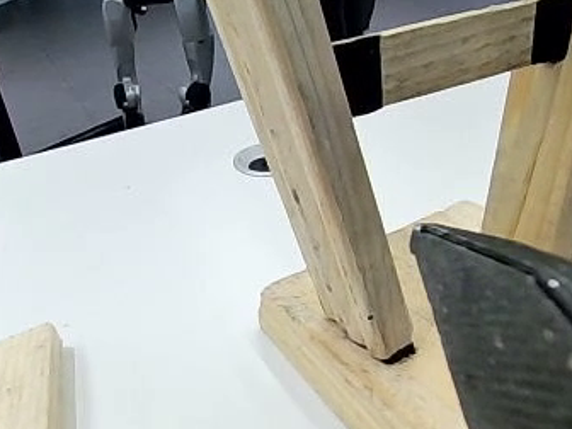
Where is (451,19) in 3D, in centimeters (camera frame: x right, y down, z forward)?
(5.8, -6.9, 19.3)

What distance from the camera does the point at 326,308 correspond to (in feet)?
0.741

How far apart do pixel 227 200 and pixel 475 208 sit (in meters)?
0.160

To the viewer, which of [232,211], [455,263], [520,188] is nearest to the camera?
[455,263]

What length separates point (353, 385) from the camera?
0.660 ft

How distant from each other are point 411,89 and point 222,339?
0.473 ft

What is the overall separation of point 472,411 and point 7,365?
20.3cm

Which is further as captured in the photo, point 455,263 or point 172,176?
point 172,176

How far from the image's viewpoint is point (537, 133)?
0.794ft

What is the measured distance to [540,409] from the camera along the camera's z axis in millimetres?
66

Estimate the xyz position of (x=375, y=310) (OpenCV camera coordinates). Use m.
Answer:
(0.032, 0.035, 0.196)

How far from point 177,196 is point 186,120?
14.3 centimetres

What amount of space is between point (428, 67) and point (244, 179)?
0.217 meters

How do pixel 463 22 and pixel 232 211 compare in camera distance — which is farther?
pixel 232 211

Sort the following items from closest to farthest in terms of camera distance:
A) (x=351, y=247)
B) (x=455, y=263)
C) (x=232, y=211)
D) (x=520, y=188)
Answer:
1. (x=455, y=263)
2. (x=351, y=247)
3. (x=520, y=188)
4. (x=232, y=211)

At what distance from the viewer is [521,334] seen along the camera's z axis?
2.75 inches

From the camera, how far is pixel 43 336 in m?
0.227

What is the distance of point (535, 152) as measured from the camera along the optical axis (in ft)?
0.804

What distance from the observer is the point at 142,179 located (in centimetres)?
39.8

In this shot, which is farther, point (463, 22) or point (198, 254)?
point (198, 254)

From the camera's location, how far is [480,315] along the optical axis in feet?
0.259

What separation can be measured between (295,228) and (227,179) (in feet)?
0.645

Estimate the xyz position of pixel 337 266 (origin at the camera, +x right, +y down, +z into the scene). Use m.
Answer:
(0.019, 0.019, 0.194)
